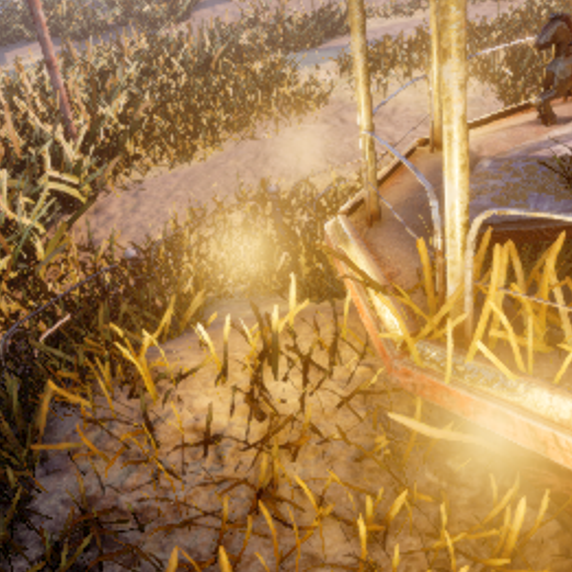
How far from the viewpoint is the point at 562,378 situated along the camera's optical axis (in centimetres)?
289

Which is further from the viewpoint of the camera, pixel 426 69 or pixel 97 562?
pixel 426 69

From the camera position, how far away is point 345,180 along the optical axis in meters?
8.85

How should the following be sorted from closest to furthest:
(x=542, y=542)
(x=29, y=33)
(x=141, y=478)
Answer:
(x=542, y=542), (x=141, y=478), (x=29, y=33)

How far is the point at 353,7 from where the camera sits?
459cm

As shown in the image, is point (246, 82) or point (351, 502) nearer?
point (351, 502)

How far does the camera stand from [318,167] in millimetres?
9469

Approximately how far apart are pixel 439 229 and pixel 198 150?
773 cm

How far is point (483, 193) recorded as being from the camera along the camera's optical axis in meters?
5.50

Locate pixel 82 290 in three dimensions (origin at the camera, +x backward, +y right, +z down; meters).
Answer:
(-6.83, -2.01, 0.08)

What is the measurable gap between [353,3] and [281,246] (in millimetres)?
3877

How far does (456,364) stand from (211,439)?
1.48 metres

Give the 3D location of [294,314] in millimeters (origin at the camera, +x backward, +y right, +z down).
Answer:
(-4590, 47, 212)

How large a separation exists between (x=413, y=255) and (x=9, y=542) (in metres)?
2.84

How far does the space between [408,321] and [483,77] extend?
9.39 metres

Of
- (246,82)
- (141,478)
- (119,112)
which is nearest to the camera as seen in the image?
(141,478)

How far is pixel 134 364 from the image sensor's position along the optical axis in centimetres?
437

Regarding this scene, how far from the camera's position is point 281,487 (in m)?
3.51

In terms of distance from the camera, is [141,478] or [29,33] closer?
[141,478]

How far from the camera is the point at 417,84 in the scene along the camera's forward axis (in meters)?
11.9

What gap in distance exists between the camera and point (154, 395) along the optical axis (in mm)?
4178

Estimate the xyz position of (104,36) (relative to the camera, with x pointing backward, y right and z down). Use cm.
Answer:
(-2597, -647, -854)

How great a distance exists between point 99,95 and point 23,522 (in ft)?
32.7
